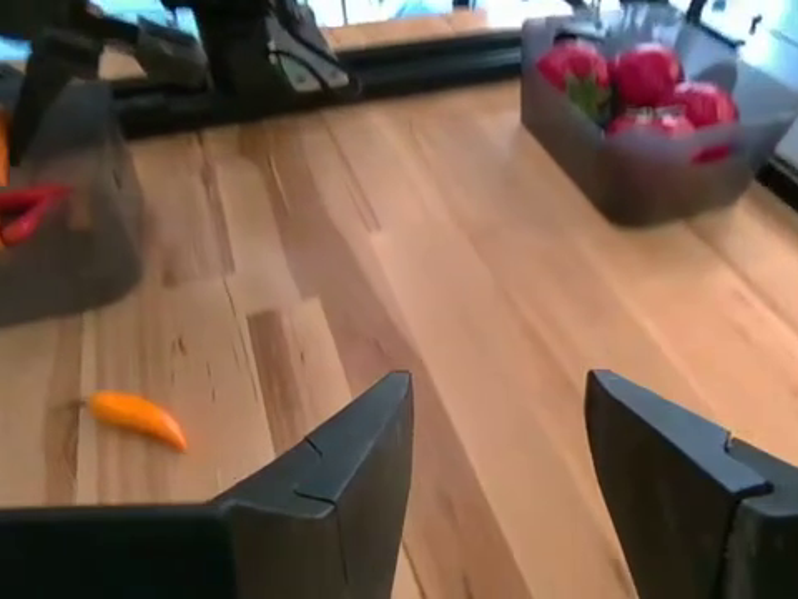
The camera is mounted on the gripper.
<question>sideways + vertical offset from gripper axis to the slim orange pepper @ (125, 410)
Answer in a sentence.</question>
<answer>I'd say 17.4 cm left and 8.6 cm down.</answer>
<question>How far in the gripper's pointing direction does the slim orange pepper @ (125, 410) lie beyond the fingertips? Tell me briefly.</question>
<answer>The slim orange pepper @ (125, 410): 13.0 cm.</answer>
